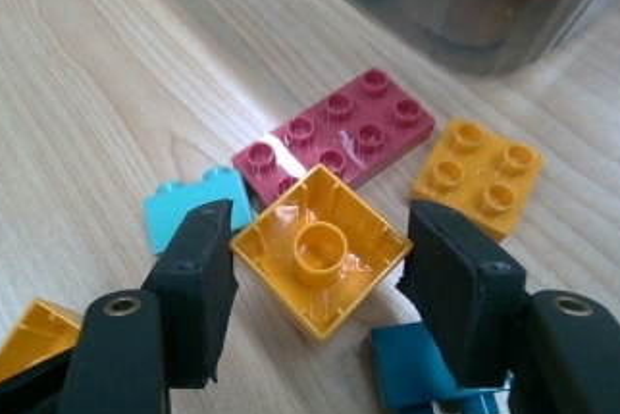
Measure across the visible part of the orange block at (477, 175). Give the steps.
Physical size ≈ 3.1 cm
Edge pixels: (432, 154), (526, 199)
Size in pixels = sqrt((526 - 432)^2 + (199 - 154)^2) = 104 px
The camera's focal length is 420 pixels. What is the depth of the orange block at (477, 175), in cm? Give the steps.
Distance = focal length * physical size / size in pixels = 420 * 3.1 / 104 = 12.5 cm
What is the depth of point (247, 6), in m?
0.183
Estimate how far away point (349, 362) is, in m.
0.119
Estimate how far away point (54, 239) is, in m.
0.143
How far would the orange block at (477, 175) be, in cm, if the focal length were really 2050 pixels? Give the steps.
Distance = focal length * physical size / size in pixels = 2050 * 3.1 / 104 = 61.1 cm
